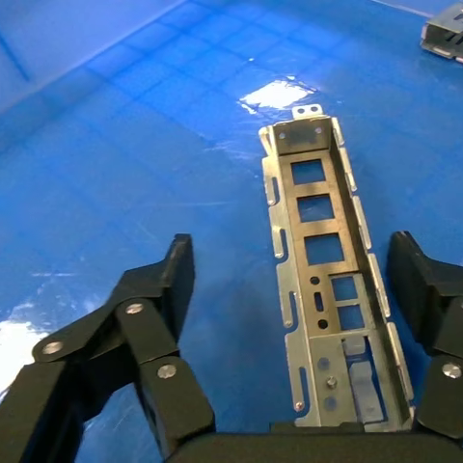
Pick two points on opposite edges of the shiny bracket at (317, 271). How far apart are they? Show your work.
True span ≈ 3.7 cm
Opposite edges: (278, 277), (378, 264)
Span in pixels = √((378 − 278)² + (277 − 264)²) = 101 px
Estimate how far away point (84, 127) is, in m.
0.232
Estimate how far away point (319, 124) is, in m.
0.187
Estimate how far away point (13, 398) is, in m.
0.084
